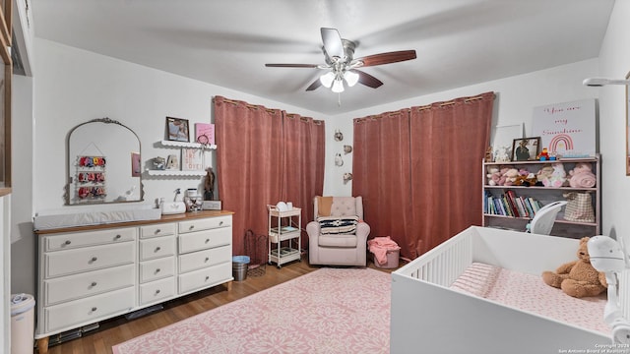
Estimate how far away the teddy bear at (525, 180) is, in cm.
271.3
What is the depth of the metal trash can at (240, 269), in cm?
309.8
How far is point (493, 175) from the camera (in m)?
2.948
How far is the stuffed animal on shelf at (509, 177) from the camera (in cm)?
283.2
